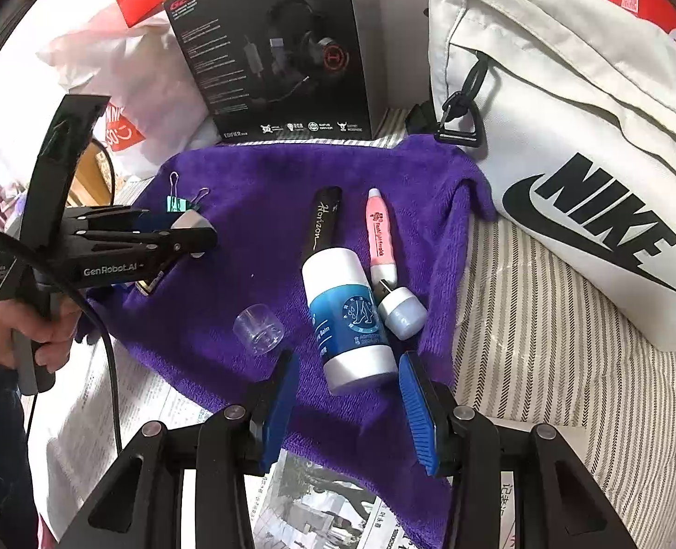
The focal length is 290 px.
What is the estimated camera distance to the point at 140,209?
19.6cm

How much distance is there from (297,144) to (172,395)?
0.23 metres

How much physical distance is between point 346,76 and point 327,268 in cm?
19.9

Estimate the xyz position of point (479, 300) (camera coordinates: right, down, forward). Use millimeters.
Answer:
(91, 16, 167)

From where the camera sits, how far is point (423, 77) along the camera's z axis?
0.895ft

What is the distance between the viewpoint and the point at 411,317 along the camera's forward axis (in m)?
0.14

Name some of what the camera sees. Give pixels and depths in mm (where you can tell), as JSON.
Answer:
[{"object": "clear cap", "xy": [259, 329]}, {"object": "white bag", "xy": [574, 109]}, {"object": "balm bottle", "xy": [347, 322], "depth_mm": 134}]

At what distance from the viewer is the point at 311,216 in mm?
212

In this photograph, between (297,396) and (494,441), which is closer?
(494,441)

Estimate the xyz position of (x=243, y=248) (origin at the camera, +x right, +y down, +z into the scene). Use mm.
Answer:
(-76, -21, 222)

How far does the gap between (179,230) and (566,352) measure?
27.4cm

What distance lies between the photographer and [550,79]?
9.9 centimetres

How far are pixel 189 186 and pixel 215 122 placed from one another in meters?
0.10

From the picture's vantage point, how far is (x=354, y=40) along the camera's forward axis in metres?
0.19

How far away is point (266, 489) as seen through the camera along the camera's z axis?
0.13 m

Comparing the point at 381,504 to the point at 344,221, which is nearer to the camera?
the point at 381,504

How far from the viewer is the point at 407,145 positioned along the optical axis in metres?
0.21

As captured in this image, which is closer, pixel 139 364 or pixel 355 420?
pixel 355 420
